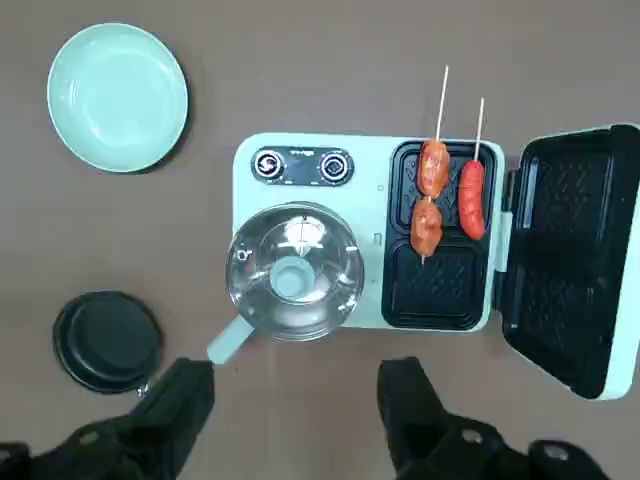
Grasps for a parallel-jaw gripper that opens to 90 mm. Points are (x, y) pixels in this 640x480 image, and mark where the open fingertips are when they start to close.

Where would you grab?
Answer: [[157, 66], [172, 47]]

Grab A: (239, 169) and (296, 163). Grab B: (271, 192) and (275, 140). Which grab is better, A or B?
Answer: A

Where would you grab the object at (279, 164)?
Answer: [[246, 179], [289, 151]]

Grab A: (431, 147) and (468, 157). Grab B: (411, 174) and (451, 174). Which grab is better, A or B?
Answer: B

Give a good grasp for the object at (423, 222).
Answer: [[409, 207], [445, 219]]

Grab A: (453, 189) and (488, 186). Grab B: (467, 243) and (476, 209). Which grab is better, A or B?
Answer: A

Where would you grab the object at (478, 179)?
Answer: [[445, 201], [496, 202]]

